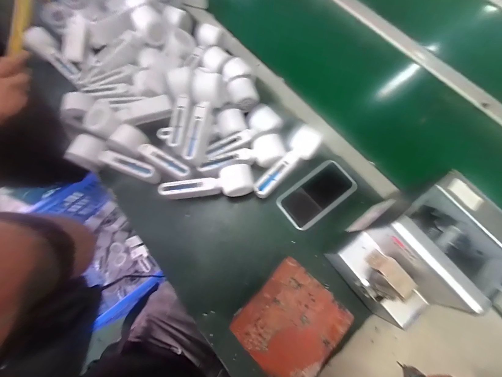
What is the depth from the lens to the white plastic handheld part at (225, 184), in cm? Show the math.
Edge pixels: (161, 195), (252, 173)
Actual size across the line of sight ≈ 17.5 cm
Apparent size = √((252 − 161)² + (195 − 173)²) = 94 px
Focal length ≈ 210 px
Depth = focal length × actual size / apparent size = 210 × 17.5 / 94 = 39.1 cm
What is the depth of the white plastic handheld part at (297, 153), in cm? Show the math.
Edge pixels: (314, 128), (262, 198)
Actual size across the line of sight ≈ 16.4 cm
Apparent size = √((314 − 262)² + (198 − 128)²) = 87 px
Depth = focal length × actual size / apparent size = 210 × 16.4 / 87 = 39.6 cm
